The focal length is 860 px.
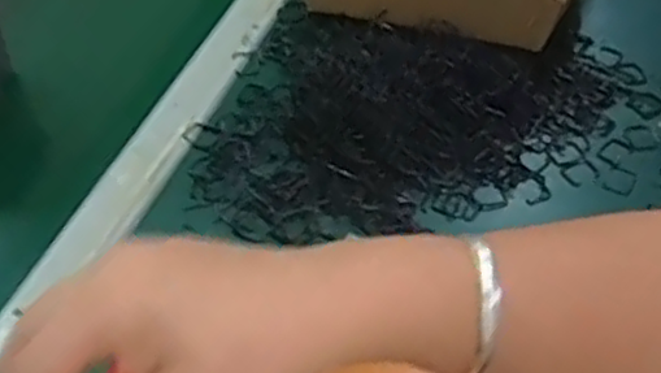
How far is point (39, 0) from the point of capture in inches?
44.31

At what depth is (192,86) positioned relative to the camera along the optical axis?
0.682m

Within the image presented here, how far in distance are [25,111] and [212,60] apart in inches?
6.34

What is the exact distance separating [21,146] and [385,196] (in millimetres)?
319

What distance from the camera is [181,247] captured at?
1.065 ft

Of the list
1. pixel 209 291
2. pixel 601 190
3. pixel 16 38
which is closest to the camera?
pixel 209 291

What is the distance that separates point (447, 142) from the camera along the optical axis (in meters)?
0.599

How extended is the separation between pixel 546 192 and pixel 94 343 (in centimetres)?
37.0

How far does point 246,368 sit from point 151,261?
0.170 feet

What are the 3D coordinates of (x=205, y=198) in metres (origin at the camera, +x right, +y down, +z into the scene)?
(-0.085, 0.008, 0.596)

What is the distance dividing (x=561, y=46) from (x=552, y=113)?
0.076m

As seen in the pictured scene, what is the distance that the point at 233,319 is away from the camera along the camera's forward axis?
300mm

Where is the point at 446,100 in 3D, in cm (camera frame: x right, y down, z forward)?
(8.3, -6.1, 60.9)

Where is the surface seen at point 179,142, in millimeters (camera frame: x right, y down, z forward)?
(-108, -32, 627)

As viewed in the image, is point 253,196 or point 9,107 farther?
point 9,107

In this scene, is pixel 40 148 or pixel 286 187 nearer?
pixel 286 187

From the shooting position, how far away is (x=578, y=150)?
0.612 m

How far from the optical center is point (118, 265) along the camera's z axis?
31.0 cm

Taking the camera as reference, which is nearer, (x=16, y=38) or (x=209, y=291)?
(x=209, y=291)

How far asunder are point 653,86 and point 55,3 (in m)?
0.805

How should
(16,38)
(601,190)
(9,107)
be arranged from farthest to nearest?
(16,38) > (9,107) > (601,190)

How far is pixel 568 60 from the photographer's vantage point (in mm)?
676

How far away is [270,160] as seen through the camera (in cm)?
61.0
